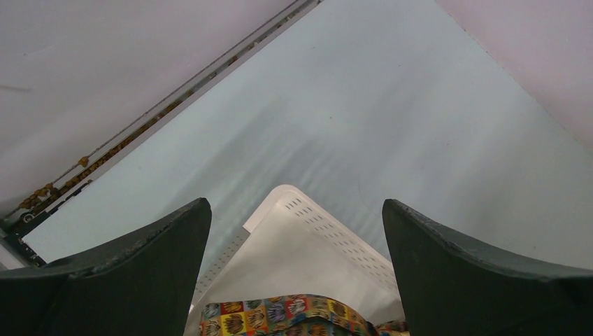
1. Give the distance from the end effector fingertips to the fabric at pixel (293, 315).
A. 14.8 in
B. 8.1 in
B
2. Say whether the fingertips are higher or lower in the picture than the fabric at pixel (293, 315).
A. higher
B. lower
A
